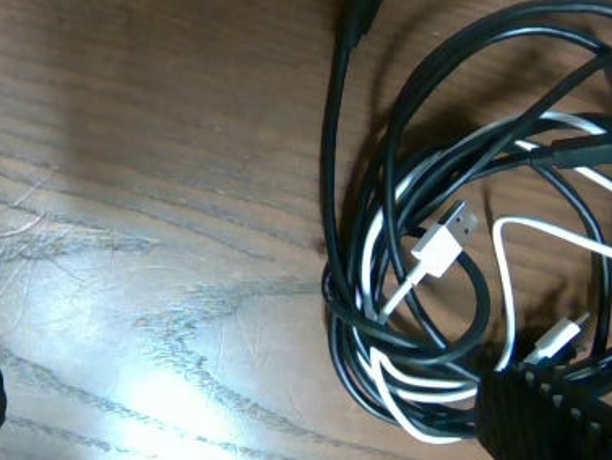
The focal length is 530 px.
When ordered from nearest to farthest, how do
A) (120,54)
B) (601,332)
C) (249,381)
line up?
1. (120,54)
2. (249,381)
3. (601,332)

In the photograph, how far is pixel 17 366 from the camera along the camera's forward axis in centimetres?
18.8

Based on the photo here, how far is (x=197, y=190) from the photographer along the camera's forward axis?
0.19 metres

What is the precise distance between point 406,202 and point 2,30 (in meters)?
0.15

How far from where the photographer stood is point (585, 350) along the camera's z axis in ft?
0.82

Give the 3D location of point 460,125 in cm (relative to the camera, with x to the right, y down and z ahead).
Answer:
(5.9, -4.1, 21.3)

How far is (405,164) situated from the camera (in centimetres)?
19.9

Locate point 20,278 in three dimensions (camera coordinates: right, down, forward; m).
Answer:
(-0.104, 0.018, 0.181)

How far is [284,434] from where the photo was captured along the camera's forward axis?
22.4 cm

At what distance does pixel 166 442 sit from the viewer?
0.21 meters

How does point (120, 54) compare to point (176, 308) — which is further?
point (176, 308)

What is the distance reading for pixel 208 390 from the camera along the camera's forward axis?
0.21 m

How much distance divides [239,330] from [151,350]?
35 mm

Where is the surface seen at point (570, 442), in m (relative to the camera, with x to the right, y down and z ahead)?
(0.035, 0.028, 0.076)

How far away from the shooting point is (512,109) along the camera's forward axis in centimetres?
21.8

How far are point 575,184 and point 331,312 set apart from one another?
11.7 centimetres

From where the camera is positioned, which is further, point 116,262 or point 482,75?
point 482,75

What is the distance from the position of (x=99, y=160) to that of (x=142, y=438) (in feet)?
0.37

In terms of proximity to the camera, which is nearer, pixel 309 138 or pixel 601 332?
pixel 309 138

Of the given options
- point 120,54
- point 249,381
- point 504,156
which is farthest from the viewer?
point 249,381

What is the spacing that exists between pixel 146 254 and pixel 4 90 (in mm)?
75

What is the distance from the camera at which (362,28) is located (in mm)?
188

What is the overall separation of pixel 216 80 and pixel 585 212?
0.16 metres
